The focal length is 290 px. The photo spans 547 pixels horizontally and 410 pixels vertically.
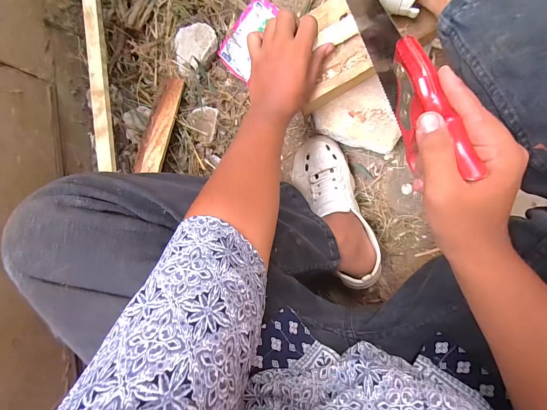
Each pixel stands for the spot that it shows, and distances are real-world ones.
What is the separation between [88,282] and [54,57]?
1.666ft

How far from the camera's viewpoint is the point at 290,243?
0.401 m

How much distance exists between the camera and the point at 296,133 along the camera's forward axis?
1.923 ft

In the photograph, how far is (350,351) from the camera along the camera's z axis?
0.286 m

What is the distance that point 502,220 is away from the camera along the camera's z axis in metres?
0.228

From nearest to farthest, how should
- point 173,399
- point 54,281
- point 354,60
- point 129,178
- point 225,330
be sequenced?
point 173,399 < point 225,330 < point 54,281 < point 129,178 < point 354,60

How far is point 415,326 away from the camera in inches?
12.92

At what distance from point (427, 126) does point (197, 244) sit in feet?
0.661

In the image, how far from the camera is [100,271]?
0.254m

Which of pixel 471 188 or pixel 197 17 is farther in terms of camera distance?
pixel 197 17

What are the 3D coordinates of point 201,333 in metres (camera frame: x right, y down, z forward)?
(-0.045, 0.081, 0.184)

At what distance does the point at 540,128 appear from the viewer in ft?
0.890

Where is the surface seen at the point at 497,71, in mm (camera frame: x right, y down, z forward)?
(229, -136, 301)

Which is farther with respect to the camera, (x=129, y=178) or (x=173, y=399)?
(x=129, y=178)

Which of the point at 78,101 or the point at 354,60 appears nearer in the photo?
the point at 354,60

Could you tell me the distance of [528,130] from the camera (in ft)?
0.922

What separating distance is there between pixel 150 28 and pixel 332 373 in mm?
660

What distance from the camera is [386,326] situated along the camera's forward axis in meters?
0.338

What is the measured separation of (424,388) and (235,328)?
0.157 metres

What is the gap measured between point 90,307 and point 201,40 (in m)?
0.524

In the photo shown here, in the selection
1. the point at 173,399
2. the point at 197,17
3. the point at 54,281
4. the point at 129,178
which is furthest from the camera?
the point at 197,17

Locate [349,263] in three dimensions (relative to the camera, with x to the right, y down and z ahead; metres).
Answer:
(0.120, 0.092, 0.465)

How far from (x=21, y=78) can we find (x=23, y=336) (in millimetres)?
430
